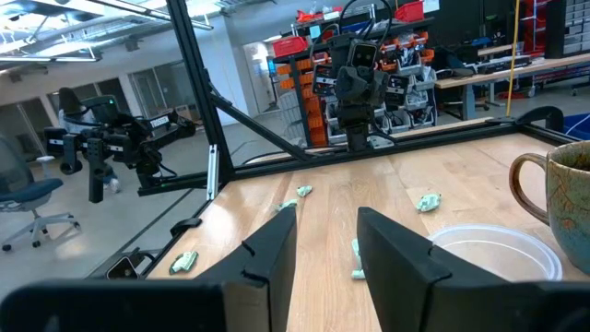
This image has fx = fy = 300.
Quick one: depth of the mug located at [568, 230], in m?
0.267m

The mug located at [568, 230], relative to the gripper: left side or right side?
Right

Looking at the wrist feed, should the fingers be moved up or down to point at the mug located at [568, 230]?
Down

